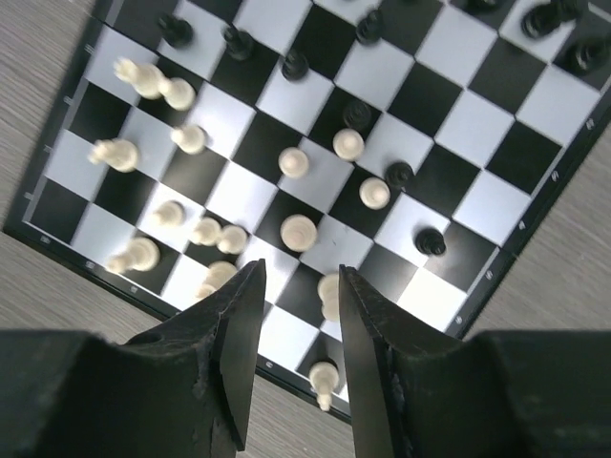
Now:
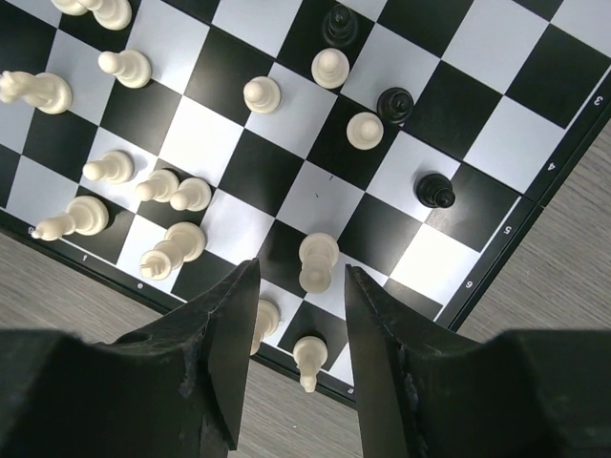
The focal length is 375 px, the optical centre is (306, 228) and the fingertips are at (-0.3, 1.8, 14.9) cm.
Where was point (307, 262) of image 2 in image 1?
[326, 299]
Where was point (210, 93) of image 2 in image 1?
[252, 159]
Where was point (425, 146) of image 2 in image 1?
[422, 206]
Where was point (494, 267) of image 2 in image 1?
[479, 306]
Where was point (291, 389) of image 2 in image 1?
[304, 413]
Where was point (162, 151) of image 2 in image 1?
[210, 203]
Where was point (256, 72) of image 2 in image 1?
[289, 145]
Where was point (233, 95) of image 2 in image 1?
[270, 162]
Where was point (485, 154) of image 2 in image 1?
[470, 214]
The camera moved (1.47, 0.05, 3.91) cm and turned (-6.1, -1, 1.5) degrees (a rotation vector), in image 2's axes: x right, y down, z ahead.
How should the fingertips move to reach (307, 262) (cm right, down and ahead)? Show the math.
In image 1: (326, 299)
Lens distortion: small
Without the rotation = (326, 299) rotated by (6.1, 1, -1.5) degrees = (334, 258)
Parallax in x = 334 − 307 = 27 px
Pixels from centre = 334 − 306 = 28 px
Depth = (focal length × move right − pixels from centre × move ahead) / parallax = (375 × 1.47 − 28 × 3.91) / 27 = (551.25 − 109.48) / 27 = 441.77 / 27 = 16.4 cm
Right of the camera = (x − centre x) × depth / focal length = (307 − 306) × 16.4 / 375 = 0.0 cm
Down from the camera = (y − centre y) × depth / focal length = (262 − 228) × 16.4 / 375 = 1.5 cm
From the fingertips = (right, down, depth) − fingertips = (0.0, 1.5, 16.4) − (-0.3, 1.8, 14.9) = (0.3, -0.3, 1.5) cm
Between the fingers? maybe
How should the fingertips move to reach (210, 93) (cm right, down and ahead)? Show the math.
In image 1: (252, 159)
Lens distortion: small
Without the rotation = (252, 159) rotated by (6.1, 1, -1.5) degrees = (255, 118)
Parallax in x = 255 − 210 = 45 px
Pixels from centre = 255 − 306 = -51 px
Depth = (focal length × move right − pixels from centre × move ahead) / parallax = (375 × 1.47 − (-51) × 3.91) / 45 = (551.25 − (-199.41)) / 45 = 750.66 / 45 = 16.7 cm
Right of the camera = (x − centre x) × depth / focal length = (210 − 306) × 16.7 / 375 = -4.3 cm
Down from the camera = (y − centre y) × depth / focal length = (93 − 228) × 16.7 / 375 = -6.0 cm
From the fingertips = (right, down, depth) − fingertips = (-4.3, -6.0, 16.7) − (-0.3, 1.8, 14.9) = (-4.0, -7.8, 1.8) cm
Between the fingers? no
